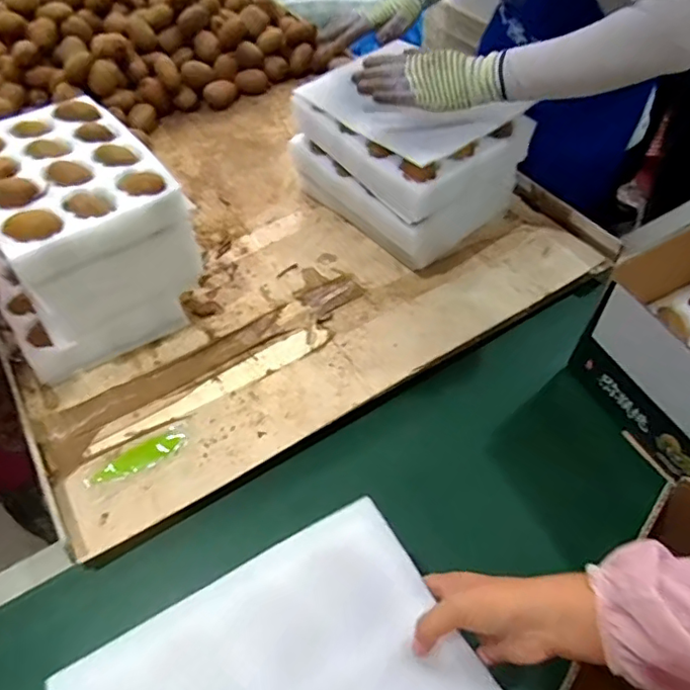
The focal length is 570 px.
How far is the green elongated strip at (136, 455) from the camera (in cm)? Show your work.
Edge pixels: (86, 480), (186, 435)
True size ≈ 13.9 cm
Size in the image = sqrt((186 - 86)^2 + (480 - 435)^2) = 110 px
Distance = focal length * true size / size in the image = 570 * 13.9 / 110 = 72.0 cm
